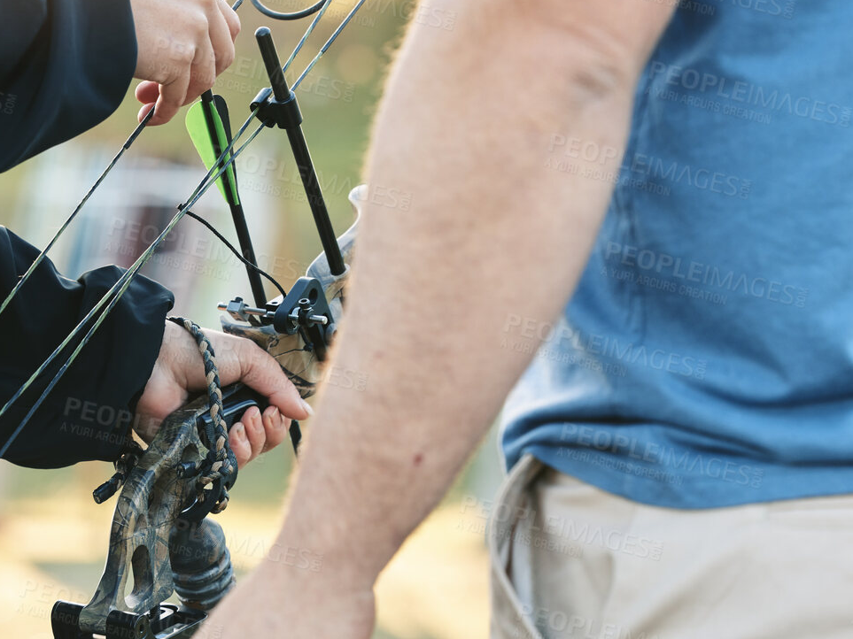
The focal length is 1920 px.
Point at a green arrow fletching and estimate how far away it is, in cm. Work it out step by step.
Pixel: (213, 139)
Opposite edges: (201, 96), (231, 204)
Apparent span = √((231 − 201)² + (204 − 96)²) = 112 px
Actual span ≈ 8.5 cm
Distance = focal length × actual span / apparent span = 1920 × 8.5 / 112 = 145.7 cm
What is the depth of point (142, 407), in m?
1.440
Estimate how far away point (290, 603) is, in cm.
91.0
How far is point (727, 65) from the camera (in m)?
0.925
